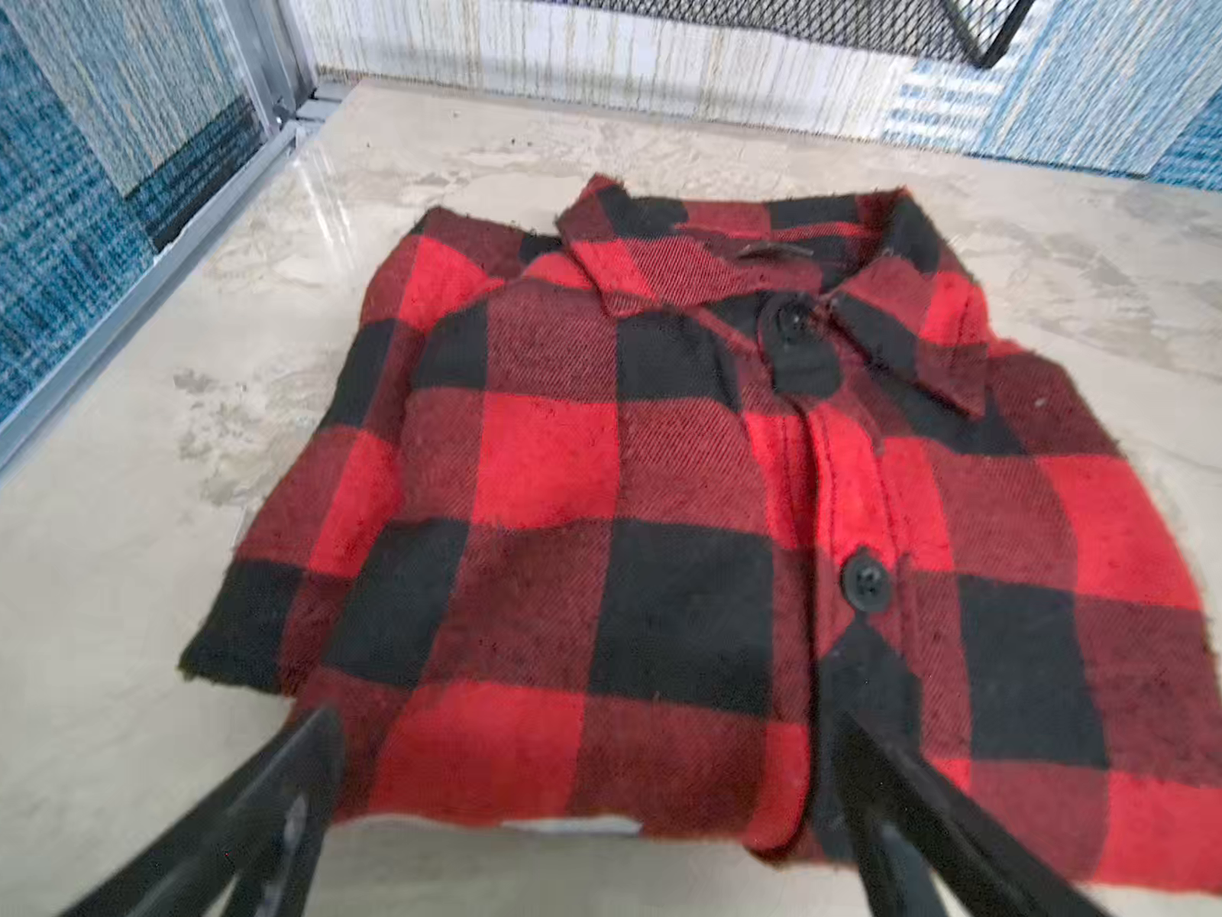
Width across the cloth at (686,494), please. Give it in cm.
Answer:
For the cloth at (686,494), the width is 24.0 cm.
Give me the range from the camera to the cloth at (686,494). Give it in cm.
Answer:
The camera sees the cloth at (686,494) at a depth of 13.0 cm.
